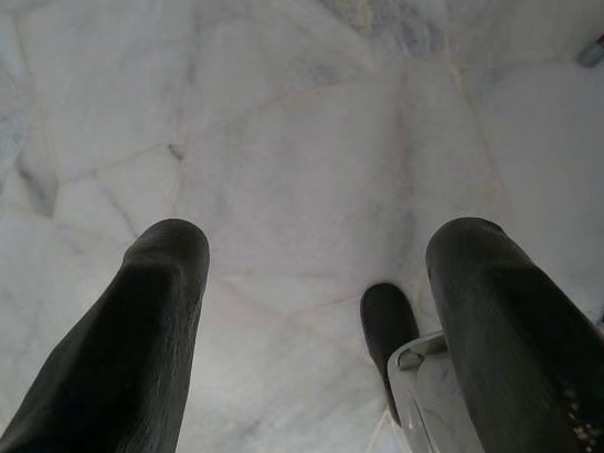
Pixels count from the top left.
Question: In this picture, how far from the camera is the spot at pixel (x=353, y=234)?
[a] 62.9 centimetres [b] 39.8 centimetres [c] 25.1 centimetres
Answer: [a]

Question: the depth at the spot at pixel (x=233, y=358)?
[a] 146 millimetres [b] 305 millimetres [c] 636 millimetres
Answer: [c]

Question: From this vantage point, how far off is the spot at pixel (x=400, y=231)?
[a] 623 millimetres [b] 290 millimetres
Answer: [a]

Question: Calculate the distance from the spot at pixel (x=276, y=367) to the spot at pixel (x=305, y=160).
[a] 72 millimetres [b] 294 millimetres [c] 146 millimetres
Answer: [b]

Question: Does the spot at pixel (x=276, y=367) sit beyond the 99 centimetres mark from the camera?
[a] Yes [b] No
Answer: [b]

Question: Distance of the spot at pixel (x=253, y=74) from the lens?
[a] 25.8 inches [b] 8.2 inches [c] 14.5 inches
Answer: [a]

